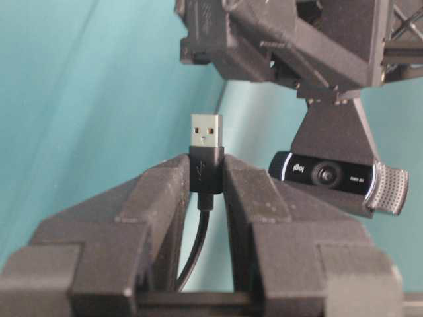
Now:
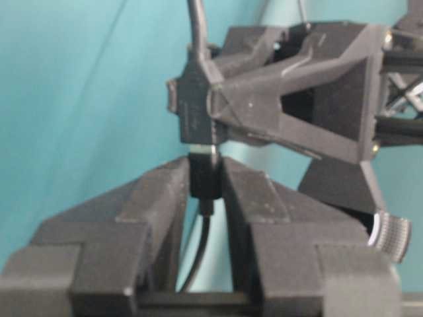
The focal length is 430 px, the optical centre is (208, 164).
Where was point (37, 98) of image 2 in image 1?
[31, 53]
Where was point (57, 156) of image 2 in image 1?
[52, 117]
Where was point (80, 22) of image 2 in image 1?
out of view
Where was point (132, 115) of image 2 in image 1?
[127, 78]
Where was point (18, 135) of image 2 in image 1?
[12, 92]
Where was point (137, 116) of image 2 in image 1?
[132, 80]
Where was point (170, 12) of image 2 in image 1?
out of view
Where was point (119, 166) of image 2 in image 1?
[115, 130]
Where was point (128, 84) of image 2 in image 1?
[123, 45]
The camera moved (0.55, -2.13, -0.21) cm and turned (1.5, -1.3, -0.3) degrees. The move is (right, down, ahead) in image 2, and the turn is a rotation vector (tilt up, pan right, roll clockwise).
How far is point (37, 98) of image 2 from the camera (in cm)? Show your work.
In image 1: (31, 53)
Lens distortion: small
Corrected for the turn = (31, 53) rotated by (-1.5, 1.3, 0.3) degrees = (44, 65)
Parallax in y = 65 - 98 = -33 px
Pixels from centre = 65 - 164 = -99 px
Depth = (focal length * move down - pixels from centre * move ahead) / parallax = (430 * (-2.13) - (-99) * (-0.21)) / (-33) = (-915.9 - 20.79) / (-33) = -936.69 / (-33) = 28.4 cm
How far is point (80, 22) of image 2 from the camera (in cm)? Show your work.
In image 1: out of view, so can't triangulate
Depth by eye: about 29.6 cm
